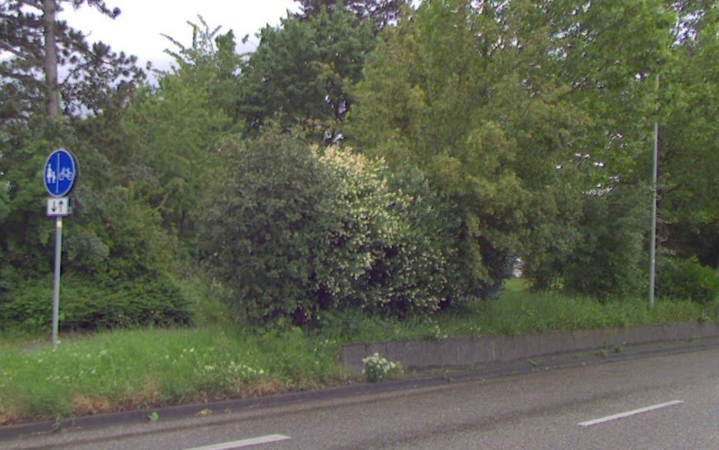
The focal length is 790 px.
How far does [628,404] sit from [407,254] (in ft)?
15.1

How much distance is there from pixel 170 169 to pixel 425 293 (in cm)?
1756

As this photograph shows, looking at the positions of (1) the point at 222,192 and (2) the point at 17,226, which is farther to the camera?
(2) the point at 17,226

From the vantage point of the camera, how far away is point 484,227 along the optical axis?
48.6 ft

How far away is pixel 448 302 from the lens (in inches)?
679

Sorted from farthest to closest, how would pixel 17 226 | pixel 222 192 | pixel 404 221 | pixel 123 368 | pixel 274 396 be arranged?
pixel 17 226, pixel 404 221, pixel 222 192, pixel 274 396, pixel 123 368

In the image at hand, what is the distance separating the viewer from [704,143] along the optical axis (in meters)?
25.3

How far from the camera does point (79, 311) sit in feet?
57.4

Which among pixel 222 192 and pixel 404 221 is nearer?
pixel 222 192

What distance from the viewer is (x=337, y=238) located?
12.3m

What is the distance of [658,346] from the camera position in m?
19.8

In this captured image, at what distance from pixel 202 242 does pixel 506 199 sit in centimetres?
550

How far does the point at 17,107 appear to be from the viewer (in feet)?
60.1

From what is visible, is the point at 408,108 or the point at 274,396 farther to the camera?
the point at 408,108

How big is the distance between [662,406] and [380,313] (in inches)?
176

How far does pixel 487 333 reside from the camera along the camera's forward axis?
15102 mm

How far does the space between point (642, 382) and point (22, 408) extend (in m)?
9.46

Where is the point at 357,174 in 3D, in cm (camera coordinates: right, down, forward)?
(-5, -80, 1322)

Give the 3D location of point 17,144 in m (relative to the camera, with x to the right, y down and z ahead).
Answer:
(-8.20, -1.90, 18.19)

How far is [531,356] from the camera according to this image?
1585 cm

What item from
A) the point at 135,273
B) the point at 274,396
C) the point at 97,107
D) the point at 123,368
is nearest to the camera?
the point at 123,368

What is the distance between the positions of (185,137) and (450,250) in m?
17.9

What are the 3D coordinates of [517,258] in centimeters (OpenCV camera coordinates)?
(355, 77, 1872)
